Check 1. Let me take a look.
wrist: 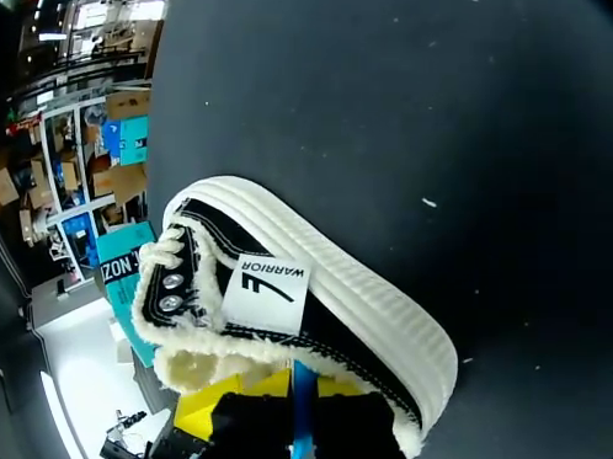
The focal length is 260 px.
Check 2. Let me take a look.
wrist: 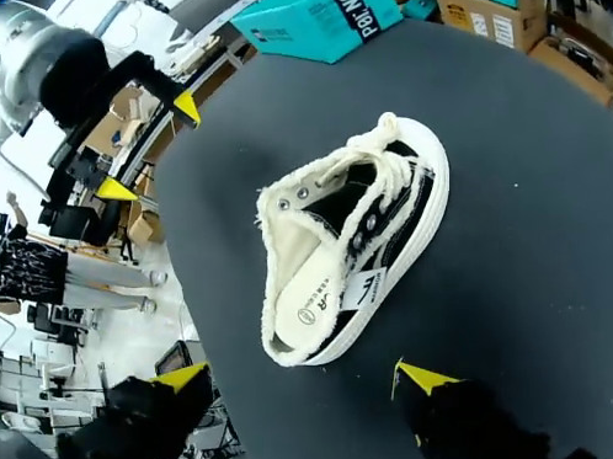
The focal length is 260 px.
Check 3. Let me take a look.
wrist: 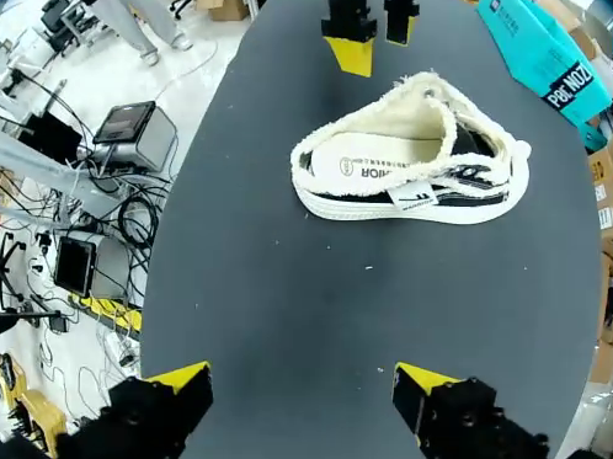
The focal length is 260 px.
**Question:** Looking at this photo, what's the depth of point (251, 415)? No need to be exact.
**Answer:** 199 mm.

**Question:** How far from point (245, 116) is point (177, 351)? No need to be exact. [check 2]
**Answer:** 930 mm.

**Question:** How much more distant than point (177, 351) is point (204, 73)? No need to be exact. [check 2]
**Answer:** 191 mm.

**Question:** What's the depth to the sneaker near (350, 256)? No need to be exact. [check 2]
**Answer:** 163 mm.

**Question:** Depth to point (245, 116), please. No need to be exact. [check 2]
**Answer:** 483 mm.

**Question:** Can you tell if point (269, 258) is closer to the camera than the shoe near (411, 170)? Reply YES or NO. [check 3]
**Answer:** NO.

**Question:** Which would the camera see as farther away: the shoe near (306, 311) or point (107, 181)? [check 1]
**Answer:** Point (107, 181).

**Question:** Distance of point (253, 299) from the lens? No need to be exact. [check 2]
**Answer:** 298 mm.

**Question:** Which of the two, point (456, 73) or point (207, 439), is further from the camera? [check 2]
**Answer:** Point (207, 439).

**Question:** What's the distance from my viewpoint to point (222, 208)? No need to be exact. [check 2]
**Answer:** 396 mm.

